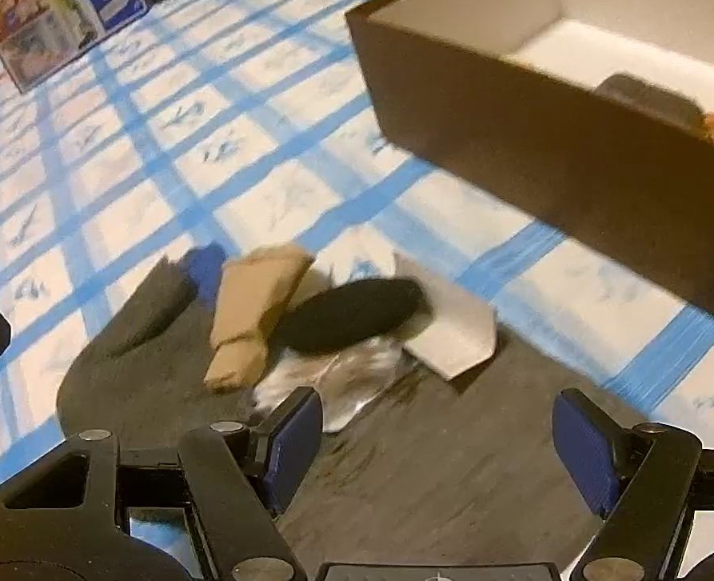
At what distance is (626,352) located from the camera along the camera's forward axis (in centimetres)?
30.1

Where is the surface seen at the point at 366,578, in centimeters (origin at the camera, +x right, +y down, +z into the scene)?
(0.0, 3.1, 5.9)

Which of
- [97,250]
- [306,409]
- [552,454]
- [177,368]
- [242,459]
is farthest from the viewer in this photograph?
[97,250]

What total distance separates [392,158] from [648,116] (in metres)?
0.247

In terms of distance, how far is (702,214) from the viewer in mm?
253

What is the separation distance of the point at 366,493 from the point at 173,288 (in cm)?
20.2

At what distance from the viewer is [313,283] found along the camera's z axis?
0.402m

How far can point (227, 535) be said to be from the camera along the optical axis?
0.224 ft

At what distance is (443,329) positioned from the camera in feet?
1.064

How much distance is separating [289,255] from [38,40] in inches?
32.29

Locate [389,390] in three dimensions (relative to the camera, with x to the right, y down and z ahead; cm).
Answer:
(1.7, 5.4, 32.3)

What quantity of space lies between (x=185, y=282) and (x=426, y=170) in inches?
7.68

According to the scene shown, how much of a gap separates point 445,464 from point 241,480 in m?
0.221

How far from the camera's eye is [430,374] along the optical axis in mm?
320

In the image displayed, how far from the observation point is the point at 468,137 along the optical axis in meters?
0.379

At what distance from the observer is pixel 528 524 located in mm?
254

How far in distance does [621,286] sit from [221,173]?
0.357 metres

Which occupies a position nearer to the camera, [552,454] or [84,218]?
[552,454]

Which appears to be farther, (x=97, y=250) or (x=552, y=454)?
(x=97, y=250)

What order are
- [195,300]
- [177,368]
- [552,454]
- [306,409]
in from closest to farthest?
[306,409] < [552,454] < [177,368] < [195,300]

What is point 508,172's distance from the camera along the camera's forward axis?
1.209 feet

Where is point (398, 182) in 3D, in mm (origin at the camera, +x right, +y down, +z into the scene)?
(31, -81, 445)

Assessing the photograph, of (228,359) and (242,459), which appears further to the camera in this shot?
(228,359)
